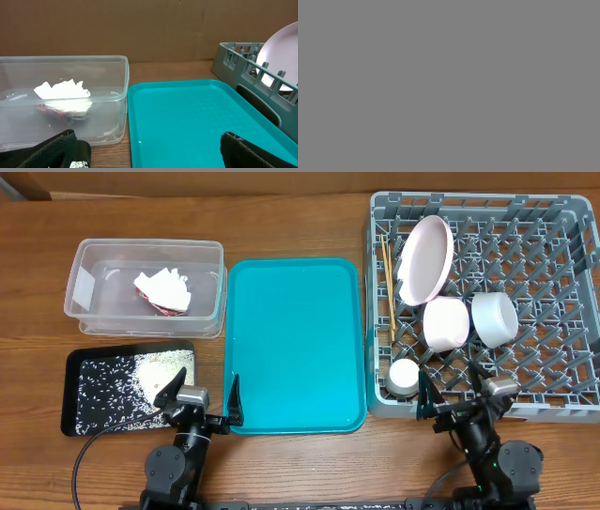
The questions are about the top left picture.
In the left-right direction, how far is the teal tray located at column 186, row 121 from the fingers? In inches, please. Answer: right by 3.2 inches
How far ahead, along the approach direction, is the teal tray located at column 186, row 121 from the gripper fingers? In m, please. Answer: approx. 0.194 meters
